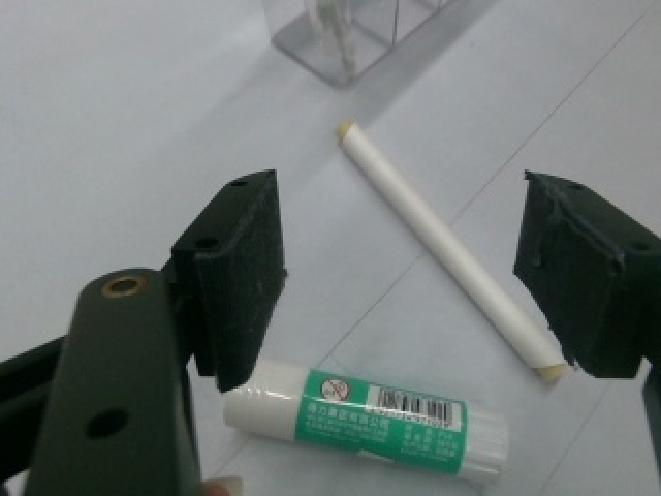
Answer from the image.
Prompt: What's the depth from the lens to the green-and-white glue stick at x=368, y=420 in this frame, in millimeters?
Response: 149 millimeters

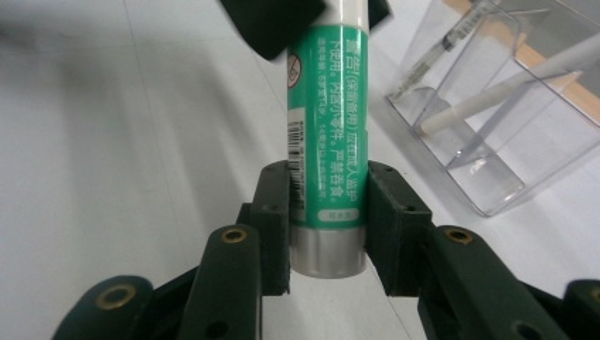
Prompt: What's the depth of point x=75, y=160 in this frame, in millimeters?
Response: 178 millimeters

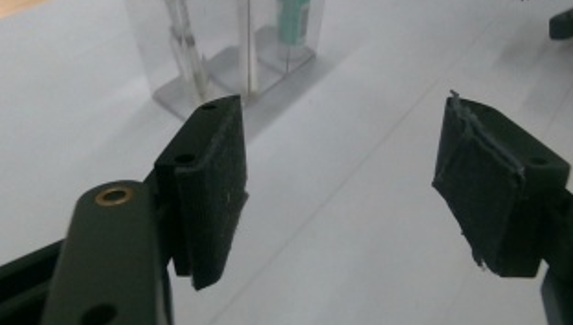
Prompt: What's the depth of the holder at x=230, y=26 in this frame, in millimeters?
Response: 228 millimeters

